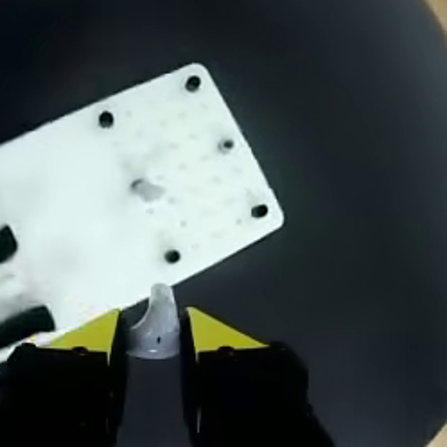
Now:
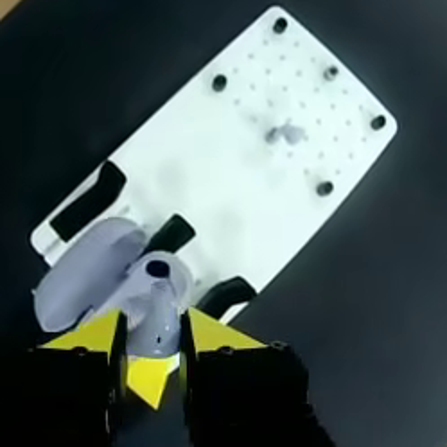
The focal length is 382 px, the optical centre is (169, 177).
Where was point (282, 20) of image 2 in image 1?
[196, 79]
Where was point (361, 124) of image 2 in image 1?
[242, 207]
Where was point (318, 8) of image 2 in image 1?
[247, 79]
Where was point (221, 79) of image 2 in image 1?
[108, 117]
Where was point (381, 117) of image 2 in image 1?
[264, 207]
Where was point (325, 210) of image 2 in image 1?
[167, 278]
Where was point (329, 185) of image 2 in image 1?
[176, 255]
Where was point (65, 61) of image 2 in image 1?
out of view
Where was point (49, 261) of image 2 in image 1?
out of view
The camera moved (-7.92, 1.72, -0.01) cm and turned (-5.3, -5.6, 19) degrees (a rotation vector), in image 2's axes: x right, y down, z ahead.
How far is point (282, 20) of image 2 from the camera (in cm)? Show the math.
In image 1: (196, 79)
Lens distortion: too large to triangulate
Depth ≈ 30.0 cm
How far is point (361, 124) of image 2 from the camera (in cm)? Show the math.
In image 1: (242, 207)
Lens distortion: too large to triangulate
Depth ≈ 29.8 cm
